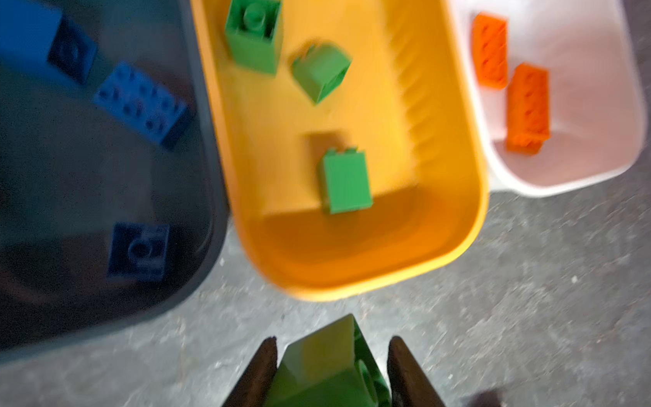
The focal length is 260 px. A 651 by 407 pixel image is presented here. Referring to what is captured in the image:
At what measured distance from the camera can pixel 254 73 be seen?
0.683 ft

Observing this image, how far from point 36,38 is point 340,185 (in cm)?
19.9

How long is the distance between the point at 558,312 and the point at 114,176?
0.405 meters

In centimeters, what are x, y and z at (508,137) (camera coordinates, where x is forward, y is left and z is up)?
(24.8, -17.8, 6.0)

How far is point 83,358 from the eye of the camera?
17.9 centimetres

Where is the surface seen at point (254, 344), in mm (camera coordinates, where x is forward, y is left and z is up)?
(199, 54, -100)

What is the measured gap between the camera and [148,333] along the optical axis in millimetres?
187

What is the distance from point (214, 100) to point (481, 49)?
0.247 meters

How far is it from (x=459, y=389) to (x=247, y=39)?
1.022 feet

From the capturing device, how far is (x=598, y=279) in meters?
0.268

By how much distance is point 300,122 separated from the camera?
21.5 cm

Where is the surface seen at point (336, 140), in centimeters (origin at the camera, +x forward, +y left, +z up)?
(22.0, -1.0, 4.9)

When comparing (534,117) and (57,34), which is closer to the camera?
(57,34)

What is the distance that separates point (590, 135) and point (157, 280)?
1.230 ft

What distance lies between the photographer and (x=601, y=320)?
0.868 feet

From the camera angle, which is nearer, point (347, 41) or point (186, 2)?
point (186, 2)

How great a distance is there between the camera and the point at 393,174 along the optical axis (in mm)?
228

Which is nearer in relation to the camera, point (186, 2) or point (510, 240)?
point (186, 2)

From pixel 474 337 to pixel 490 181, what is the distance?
135mm

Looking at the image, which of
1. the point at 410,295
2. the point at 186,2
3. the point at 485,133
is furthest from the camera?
the point at 410,295

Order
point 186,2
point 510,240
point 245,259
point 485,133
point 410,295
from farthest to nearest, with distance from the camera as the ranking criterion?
1. point 510,240
2. point 410,295
3. point 245,259
4. point 485,133
5. point 186,2

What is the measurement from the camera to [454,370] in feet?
0.751

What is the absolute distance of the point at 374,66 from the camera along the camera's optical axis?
232mm
